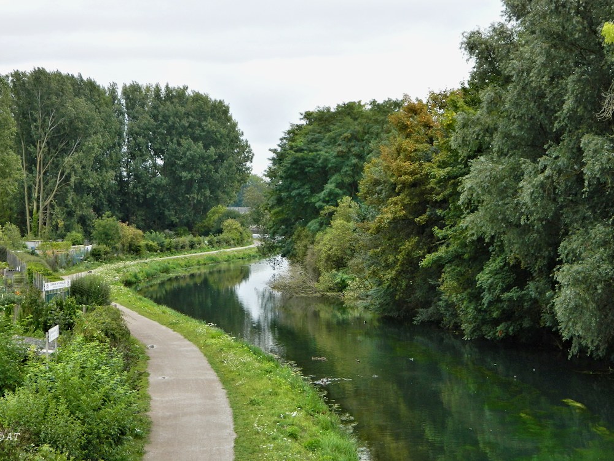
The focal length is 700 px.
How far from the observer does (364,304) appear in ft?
120

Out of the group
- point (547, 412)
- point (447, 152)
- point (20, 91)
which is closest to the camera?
point (547, 412)

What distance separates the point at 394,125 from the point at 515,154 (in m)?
12.3

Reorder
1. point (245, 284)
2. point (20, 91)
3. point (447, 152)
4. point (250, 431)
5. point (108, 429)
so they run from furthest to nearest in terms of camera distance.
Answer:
1. point (20, 91)
2. point (245, 284)
3. point (447, 152)
4. point (250, 431)
5. point (108, 429)

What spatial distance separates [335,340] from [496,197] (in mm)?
9927

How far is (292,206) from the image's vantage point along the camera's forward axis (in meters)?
52.8

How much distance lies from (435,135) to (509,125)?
8723 millimetres

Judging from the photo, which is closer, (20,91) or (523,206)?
(523,206)

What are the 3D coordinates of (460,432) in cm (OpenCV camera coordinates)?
(345, 454, 1572)

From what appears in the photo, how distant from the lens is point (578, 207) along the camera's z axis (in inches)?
745

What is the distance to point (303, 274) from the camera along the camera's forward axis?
45.8 metres

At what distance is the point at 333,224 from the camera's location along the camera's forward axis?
43185mm

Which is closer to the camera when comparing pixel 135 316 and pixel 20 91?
pixel 135 316

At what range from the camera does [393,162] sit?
3001 centimetres

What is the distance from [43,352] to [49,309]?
6.07m

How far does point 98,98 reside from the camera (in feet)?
249

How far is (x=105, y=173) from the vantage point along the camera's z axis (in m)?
73.5

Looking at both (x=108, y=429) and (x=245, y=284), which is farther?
(x=245, y=284)

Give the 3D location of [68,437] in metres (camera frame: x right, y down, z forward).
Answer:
(-3.15, 2.73, 9.23)

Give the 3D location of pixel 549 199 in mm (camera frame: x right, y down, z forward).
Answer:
(6561, -849, 18897)

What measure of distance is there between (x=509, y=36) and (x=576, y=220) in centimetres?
803

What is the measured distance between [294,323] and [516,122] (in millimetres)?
15781

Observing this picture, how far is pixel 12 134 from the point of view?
57.5m
